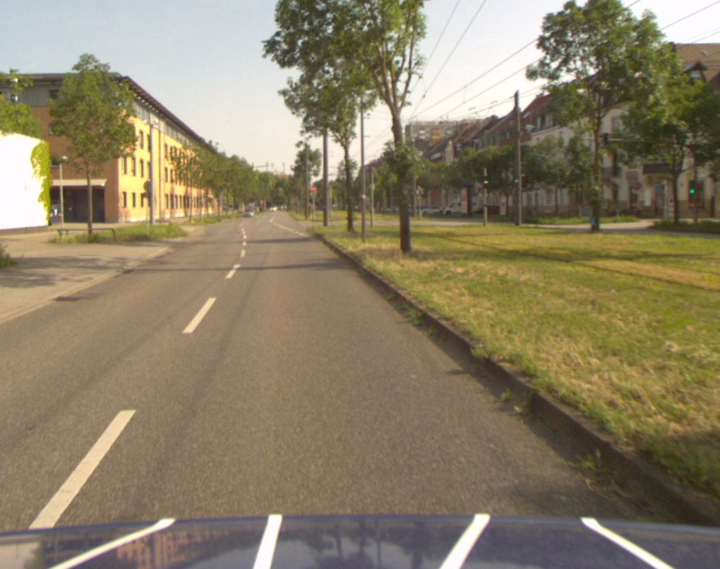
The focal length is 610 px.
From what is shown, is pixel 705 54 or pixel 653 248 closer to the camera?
pixel 653 248

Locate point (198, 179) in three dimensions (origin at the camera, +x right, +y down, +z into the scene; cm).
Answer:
(-1892, -1211, 6746)

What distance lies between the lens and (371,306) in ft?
32.8

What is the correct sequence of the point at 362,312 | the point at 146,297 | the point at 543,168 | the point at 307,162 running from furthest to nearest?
1. the point at 307,162
2. the point at 543,168
3. the point at 146,297
4. the point at 362,312

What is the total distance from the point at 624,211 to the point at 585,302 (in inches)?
2038

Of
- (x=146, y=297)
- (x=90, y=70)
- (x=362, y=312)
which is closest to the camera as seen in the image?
(x=362, y=312)

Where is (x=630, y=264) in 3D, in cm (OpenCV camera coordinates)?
(594, -55, 1488)

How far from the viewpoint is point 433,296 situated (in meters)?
9.66

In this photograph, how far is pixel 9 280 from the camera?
44.0 ft

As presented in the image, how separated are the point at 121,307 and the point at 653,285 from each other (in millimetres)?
9220

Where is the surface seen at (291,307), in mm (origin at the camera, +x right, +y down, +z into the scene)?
(-1212, 349, 10097)

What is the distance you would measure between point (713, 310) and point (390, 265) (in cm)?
646

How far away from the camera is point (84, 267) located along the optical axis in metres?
16.5

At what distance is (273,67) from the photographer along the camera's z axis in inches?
569

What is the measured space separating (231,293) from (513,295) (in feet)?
17.2

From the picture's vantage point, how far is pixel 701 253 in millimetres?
17926

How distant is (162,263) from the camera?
18.3 meters

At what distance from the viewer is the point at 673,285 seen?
11.2m

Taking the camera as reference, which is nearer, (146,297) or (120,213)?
(146,297)

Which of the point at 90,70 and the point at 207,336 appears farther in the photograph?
the point at 90,70

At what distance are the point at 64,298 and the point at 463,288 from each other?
739cm

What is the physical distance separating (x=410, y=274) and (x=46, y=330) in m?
6.81

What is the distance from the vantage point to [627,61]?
25164mm
